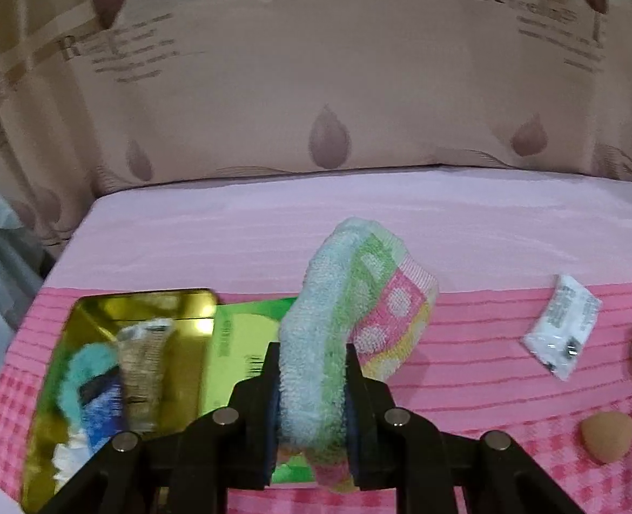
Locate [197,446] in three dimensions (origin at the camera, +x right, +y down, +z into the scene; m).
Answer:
(-0.027, 0.043, 0.063)

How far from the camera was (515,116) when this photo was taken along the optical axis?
0.35 metres

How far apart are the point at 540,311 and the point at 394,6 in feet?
1.17

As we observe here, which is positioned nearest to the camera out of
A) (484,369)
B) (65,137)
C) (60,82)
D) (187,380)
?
(484,369)

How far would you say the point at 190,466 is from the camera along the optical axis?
0.185ft

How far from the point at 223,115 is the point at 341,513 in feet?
1.50

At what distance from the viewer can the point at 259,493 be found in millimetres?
195

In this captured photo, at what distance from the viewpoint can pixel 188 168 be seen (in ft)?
1.53

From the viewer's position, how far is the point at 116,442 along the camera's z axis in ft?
0.20

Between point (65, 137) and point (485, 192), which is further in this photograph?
point (65, 137)

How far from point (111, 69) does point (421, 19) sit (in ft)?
1.35

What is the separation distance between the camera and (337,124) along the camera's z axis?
15.81 inches

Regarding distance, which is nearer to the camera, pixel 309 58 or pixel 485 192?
pixel 309 58

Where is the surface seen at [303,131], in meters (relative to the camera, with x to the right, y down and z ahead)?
(-0.016, -0.164, 0.412)

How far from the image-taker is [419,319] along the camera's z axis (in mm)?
161

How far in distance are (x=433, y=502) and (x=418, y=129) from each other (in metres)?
0.42

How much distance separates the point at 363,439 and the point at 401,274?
0.10m

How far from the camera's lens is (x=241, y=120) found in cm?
41.1

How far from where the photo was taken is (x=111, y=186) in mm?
507

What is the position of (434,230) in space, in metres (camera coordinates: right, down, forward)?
(0.132, -0.030, 0.354)

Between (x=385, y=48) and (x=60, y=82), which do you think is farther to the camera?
(x=60, y=82)

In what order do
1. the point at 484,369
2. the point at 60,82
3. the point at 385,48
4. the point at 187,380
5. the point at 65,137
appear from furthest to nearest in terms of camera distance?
1. the point at 65,137
2. the point at 60,82
3. the point at 385,48
4. the point at 187,380
5. the point at 484,369

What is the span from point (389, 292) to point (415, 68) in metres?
0.31
